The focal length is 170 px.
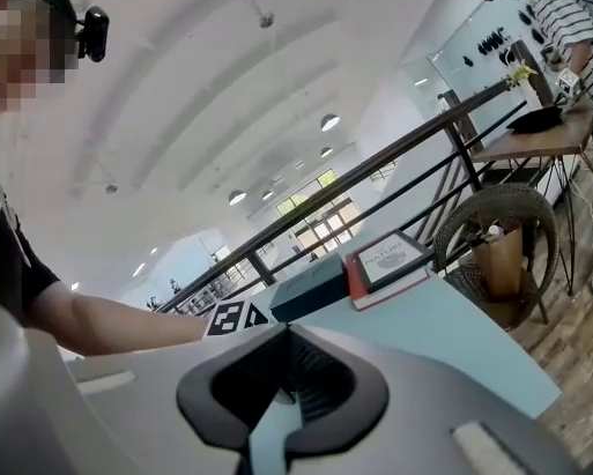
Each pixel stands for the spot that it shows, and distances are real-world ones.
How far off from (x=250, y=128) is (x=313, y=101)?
6.540 ft

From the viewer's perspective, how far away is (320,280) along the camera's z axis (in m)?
0.462

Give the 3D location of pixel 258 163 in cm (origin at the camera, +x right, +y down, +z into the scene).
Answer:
(-133.4, -261.6, 577.8)

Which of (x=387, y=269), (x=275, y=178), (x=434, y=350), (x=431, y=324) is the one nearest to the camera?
(x=434, y=350)

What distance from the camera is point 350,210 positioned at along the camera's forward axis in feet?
26.231

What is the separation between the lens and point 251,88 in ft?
9.681

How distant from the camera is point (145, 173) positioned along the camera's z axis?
307.6 cm

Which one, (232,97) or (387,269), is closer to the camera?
(387,269)

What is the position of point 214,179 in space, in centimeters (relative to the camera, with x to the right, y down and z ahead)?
(-264.8, -188.0, 515.3)

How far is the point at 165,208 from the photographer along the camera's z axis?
4.340m

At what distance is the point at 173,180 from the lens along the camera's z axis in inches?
158.56

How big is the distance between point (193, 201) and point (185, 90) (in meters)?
3.730

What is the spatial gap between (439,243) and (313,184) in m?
7.423

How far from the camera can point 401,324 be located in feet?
0.865

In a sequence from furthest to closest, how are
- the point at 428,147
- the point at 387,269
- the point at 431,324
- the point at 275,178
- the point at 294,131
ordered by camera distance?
the point at 275,178 > the point at 294,131 > the point at 428,147 > the point at 387,269 > the point at 431,324

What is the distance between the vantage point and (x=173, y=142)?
9.760 ft

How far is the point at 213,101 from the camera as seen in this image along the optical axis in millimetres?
2693

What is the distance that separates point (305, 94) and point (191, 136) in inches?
121.82

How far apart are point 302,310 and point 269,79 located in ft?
14.491

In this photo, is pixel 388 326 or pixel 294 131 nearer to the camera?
pixel 388 326

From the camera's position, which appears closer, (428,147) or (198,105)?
(428,147)

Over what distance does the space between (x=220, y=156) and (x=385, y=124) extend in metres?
4.612

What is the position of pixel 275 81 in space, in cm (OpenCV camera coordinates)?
(-43.8, -348.0, 309.3)
